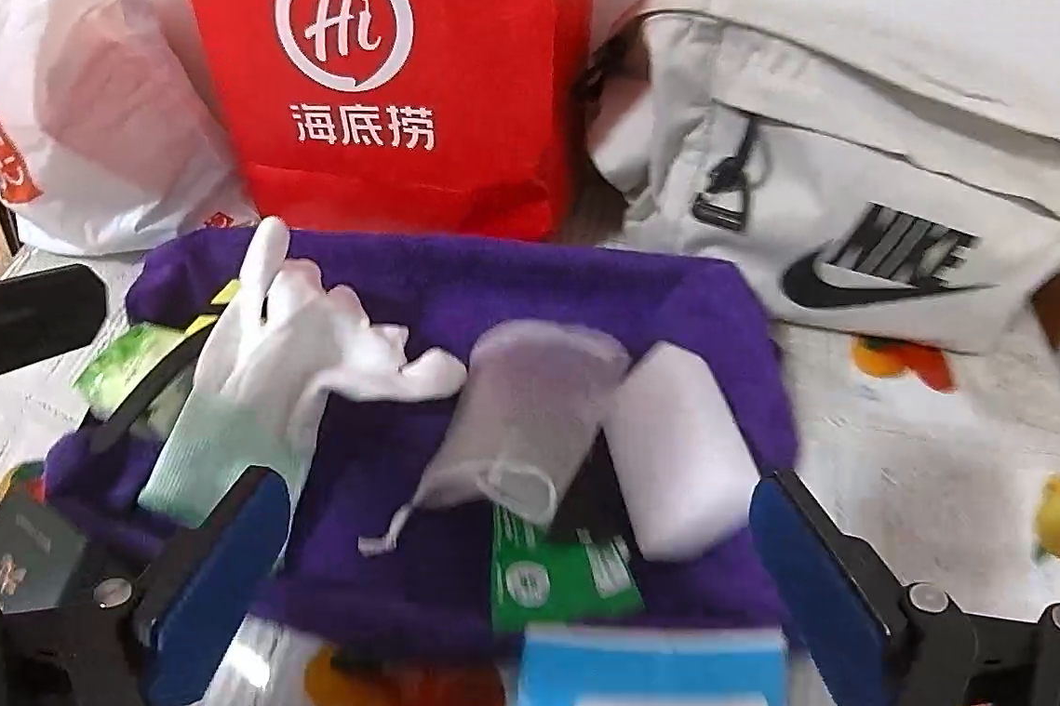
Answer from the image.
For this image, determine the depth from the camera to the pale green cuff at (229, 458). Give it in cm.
about 21.8 cm
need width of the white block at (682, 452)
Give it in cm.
about 5.2 cm
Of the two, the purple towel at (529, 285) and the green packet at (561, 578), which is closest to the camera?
the green packet
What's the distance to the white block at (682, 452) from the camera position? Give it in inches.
about 8.2 in
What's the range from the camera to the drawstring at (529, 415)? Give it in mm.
about 251 mm
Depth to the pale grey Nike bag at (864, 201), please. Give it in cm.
about 25.9 cm
